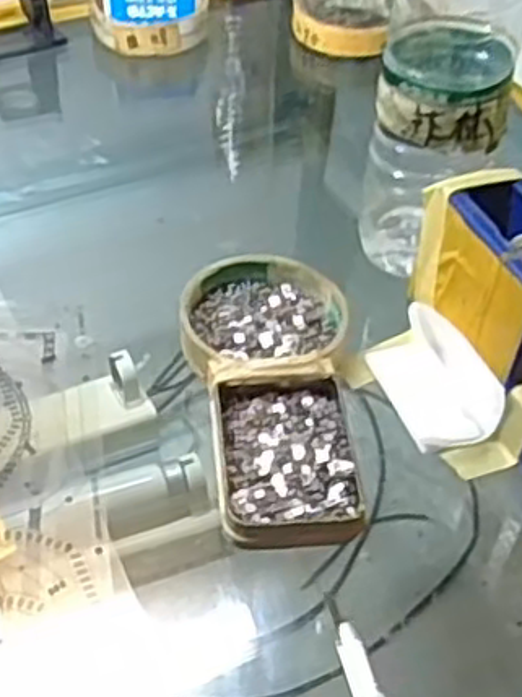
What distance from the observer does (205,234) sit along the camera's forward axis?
2.824 ft

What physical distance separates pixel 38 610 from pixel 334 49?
50.4 cm

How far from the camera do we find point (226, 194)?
90.6cm

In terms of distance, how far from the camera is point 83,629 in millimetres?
357

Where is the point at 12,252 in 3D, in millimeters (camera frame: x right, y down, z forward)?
(-207, -77, 819)

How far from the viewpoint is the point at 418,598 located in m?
0.60

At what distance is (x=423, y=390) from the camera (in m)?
0.48

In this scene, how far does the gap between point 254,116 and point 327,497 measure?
0.55 m

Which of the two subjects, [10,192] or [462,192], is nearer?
[462,192]

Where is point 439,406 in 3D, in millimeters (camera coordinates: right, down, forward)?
(87, 29, 468)

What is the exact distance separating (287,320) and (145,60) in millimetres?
318

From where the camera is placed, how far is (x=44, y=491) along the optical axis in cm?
40.5

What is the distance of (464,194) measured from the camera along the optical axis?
1.513 feet

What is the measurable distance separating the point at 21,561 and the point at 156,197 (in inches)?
21.34

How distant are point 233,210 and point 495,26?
43.0 cm

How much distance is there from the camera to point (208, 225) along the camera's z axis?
0.87 meters

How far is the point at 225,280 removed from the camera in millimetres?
519

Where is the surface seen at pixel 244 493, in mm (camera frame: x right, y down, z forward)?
(-7, 64, 417)

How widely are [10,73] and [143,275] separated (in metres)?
0.18

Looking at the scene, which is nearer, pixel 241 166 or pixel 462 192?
pixel 462 192
